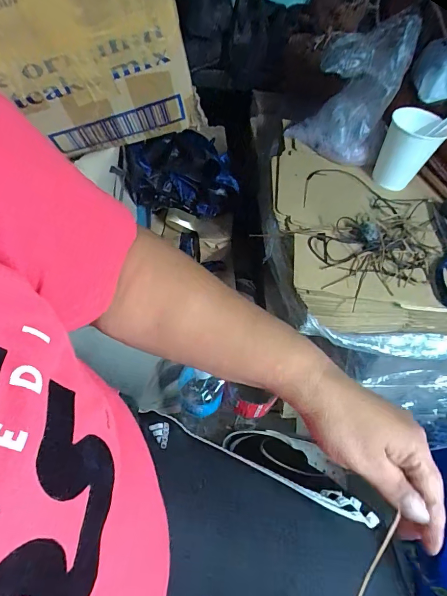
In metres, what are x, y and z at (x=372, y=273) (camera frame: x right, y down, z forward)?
(0.171, -0.028, 0.429)

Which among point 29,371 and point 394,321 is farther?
point 394,321

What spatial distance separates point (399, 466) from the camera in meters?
0.256

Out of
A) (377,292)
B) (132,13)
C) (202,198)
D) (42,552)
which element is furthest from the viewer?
(202,198)

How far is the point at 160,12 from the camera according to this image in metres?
0.342

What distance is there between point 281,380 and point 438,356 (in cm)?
26.4

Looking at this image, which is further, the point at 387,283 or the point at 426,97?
the point at 426,97

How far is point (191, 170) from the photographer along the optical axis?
55.2 centimetres

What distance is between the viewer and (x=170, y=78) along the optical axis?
0.409 metres

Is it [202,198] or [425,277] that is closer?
[425,277]

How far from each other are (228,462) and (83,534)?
9.02 inches

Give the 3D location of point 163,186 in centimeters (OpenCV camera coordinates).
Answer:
(-9.1, -16.9, 56.7)

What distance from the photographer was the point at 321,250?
44.3 centimetres

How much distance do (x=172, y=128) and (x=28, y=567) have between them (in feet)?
1.507

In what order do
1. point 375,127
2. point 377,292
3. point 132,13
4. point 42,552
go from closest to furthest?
point 42,552, point 132,13, point 377,292, point 375,127

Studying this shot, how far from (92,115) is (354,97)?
353 millimetres

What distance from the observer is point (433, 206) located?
502 mm

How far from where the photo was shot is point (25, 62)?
356 millimetres

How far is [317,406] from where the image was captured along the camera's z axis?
0.851 ft

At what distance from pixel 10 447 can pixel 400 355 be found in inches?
15.76

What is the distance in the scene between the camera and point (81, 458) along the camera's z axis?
0.163m

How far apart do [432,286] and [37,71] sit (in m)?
0.473

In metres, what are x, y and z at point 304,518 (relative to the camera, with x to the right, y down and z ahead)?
(0.075, 0.203, 0.343)
